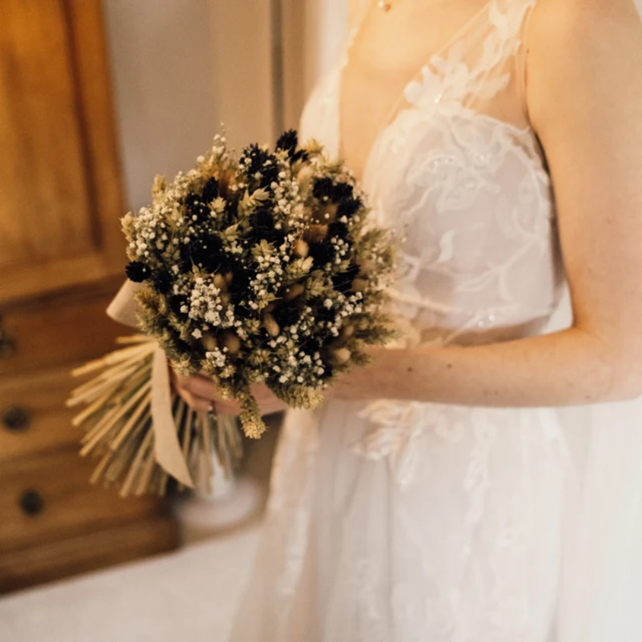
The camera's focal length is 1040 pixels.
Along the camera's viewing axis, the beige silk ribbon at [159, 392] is 937 mm out.
